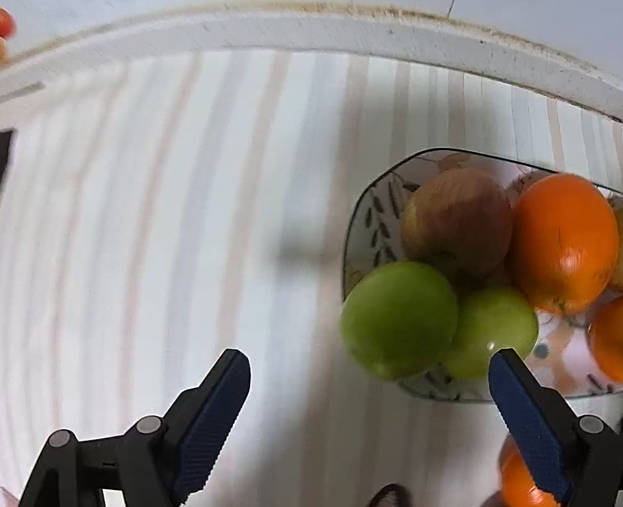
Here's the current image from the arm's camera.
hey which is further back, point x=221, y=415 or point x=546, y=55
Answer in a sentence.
The more distant is point x=546, y=55.
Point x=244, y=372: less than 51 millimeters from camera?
nope
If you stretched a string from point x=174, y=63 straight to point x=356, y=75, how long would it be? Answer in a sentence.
I get 163 millimeters.
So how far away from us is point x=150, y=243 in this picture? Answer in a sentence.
I'd estimate 233 millimeters.
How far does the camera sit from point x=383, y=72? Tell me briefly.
245 millimeters from the camera.
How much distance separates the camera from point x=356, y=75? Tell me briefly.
Depth: 246 millimeters.
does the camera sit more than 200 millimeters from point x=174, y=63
yep
